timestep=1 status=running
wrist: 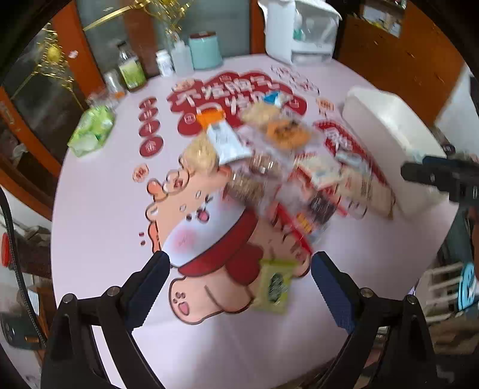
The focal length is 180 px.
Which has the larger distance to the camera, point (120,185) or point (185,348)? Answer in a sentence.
Of point (120,185) and point (185,348), the one with the larger depth is point (120,185).
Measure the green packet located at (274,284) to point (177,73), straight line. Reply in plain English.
Straight-line distance, the green packet located at (274,284) to point (177,73): 62.5 cm.
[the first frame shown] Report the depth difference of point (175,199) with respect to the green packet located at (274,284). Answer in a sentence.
Measured from the camera, point (175,199) sits behind the green packet located at (274,284) by 5.7 cm.
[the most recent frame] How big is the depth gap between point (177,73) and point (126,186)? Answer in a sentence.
The front-to-back separation from point (126,186) back to point (177,73) is 17.5 cm.
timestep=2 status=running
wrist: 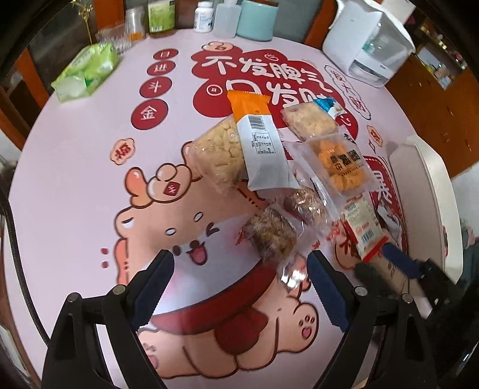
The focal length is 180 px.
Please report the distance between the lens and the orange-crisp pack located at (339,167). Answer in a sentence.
The depth at the orange-crisp pack located at (339,167) is 18.7 cm.
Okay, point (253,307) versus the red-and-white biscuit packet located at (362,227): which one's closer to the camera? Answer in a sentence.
Measured from the camera, the closer of point (253,307) and the red-and-white biscuit packet located at (362,227) is point (253,307).
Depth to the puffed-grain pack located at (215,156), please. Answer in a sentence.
The puffed-grain pack located at (215,156) sits 17.3 cm from the camera.
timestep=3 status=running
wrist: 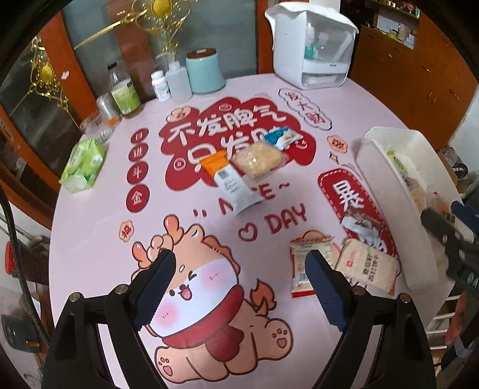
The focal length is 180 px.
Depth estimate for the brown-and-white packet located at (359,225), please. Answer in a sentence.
Relative to the camera, the brown-and-white packet located at (359,225) sits at a depth of 24.6 cm.
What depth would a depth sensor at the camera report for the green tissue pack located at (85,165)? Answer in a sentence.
The green tissue pack located at (85,165) has a depth from the camera of 32.7 cm.
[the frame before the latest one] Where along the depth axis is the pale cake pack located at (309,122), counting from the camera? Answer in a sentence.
The camera sees the pale cake pack located at (309,122) at a depth of 22.1 cm.
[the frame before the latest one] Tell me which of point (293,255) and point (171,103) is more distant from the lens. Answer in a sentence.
As for point (293,255) and point (171,103), the farther away is point (171,103).
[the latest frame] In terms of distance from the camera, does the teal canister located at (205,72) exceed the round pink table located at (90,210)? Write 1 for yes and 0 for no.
1
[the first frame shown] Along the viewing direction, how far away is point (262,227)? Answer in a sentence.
The estimated depth of point (262,227) from the camera is 25.5 cm.
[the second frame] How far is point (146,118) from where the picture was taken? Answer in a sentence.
Seen from the camera, point (146,118) lies at a depth of 20.6 cm.
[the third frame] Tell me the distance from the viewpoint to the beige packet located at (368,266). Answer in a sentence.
The depth at the beige packet located at (368,266) is 21.3 cm.
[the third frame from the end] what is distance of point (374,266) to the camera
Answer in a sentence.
Relative to the camera, point (374,266) sits at a depth of 22.0 cm.
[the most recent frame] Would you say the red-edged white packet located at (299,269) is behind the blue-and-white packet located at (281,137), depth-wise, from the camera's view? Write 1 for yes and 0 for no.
0
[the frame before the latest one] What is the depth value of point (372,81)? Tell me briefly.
Point (372,81) is at a depth of 39.3 cm.
